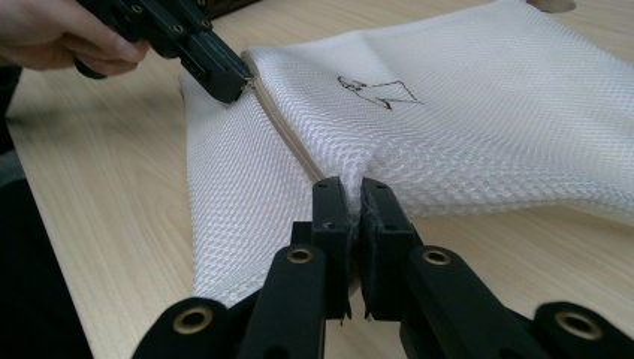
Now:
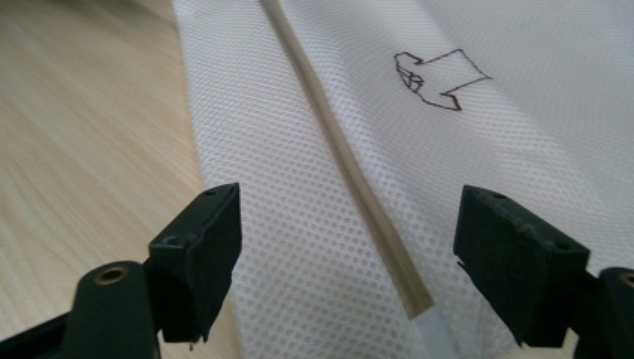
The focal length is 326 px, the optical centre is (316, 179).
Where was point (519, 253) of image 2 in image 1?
on the gripper
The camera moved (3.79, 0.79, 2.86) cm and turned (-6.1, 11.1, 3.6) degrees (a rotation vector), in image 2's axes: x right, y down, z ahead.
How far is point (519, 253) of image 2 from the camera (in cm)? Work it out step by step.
Match in image 1: it moves with the camera, so can't triangulate
Depth ≈ 7.0 cm
